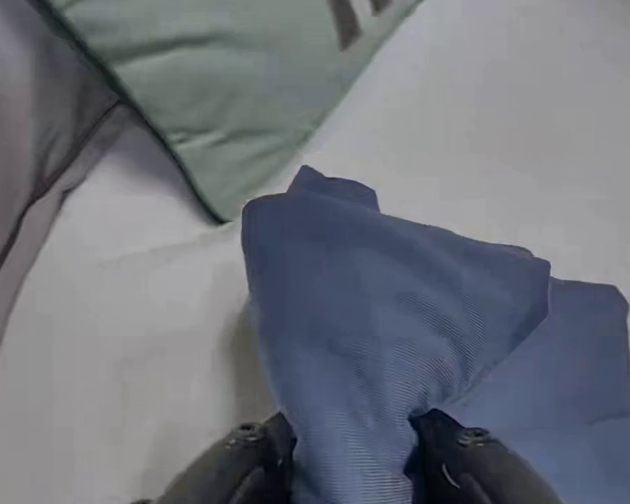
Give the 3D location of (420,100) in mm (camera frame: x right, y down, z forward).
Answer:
(77, -114, 281)

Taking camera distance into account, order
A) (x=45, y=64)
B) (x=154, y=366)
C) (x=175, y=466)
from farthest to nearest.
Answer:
(x=45, y=64) > (x=154, y=366) > (x=175, y=466)

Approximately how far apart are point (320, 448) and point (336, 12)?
25.3 cm

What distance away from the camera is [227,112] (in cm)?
21.6

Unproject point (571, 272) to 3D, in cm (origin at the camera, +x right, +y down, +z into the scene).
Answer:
(15.2, 1.3, 20.8)

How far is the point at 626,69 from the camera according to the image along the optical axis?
0.33 metres

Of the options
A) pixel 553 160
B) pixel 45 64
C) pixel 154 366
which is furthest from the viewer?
pixel 553 160

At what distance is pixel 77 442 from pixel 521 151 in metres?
0.32

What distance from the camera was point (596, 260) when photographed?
0.695 feet

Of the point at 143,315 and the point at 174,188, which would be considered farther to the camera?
the point at 174,188

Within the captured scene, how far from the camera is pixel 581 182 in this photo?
0.797 feet

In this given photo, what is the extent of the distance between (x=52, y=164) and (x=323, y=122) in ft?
0.63

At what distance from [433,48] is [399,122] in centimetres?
11.3

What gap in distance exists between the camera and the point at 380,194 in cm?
23.6

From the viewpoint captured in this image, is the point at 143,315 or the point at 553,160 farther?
the point at 553,160

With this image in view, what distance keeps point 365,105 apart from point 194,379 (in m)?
0.21

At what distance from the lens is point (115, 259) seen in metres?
0.21

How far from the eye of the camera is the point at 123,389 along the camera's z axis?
17.7 cm

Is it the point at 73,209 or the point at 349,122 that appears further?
the point at 349,122

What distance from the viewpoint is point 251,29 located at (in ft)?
0.68

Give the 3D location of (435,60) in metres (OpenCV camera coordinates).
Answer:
(0.099, -0.165, 0.310)

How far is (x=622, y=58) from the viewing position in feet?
1.11
